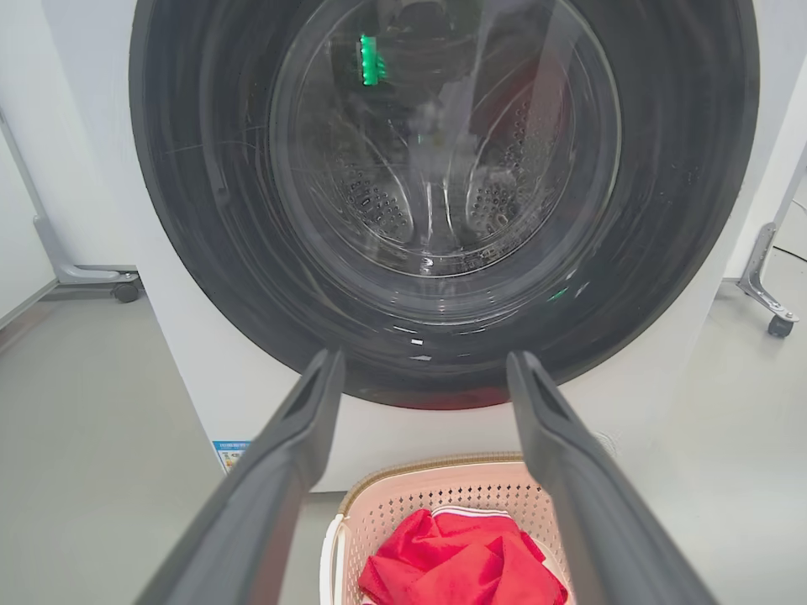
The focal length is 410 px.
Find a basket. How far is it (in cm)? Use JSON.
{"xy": [434, 465], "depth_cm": 46.3}
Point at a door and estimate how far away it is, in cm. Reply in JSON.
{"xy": [191, 211], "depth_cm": 31.8}
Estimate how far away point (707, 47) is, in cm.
26.2
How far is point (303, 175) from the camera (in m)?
0.36
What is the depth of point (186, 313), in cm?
40.2
